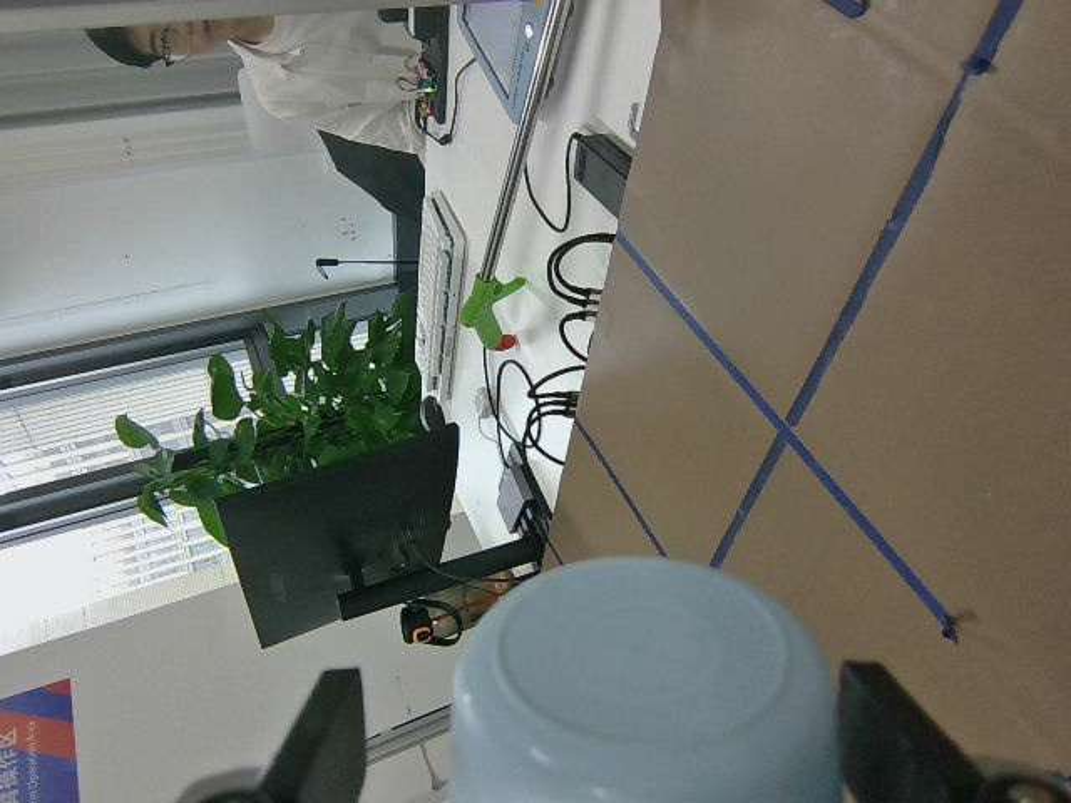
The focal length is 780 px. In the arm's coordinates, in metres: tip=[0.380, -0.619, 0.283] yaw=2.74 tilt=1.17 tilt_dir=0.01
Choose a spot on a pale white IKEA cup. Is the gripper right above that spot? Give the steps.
Pale white IKEA cup: pixel (620, 678)
Going straight down, the gripper lands: right of the picture
Error right in the picture ≈ 0.027 m (as if seen from straight overhead; perspective puts the point's pixel left of the landing spot)
Error up in the picture ≈ 0.033 m
Picture right, in the arm's axes = (cos(yaw), sin(yaw)) = (cos(2.74), sin(2.74)) = (-0.920, 0.391)
Picture up, in the arm's axes = (-sin(yaw), cos(yaw)) = (-0.391, -0.920)
Move = error right · picture right + error up · picture up = 0.027 · (-0.920, 0.391) + 0.033 · (-0.391, -0.920) = (-0.038, -0.020) m
Target = tip + move = (0.380, -0.619) + (-0.038, -0.020) = (0.342, -0.639) m
Length of the move = √((-0.038)² + (-0.020)²) = 0.043 m
Lined up (within 0.02 m)? 0.043 ≥ 0.02, so no
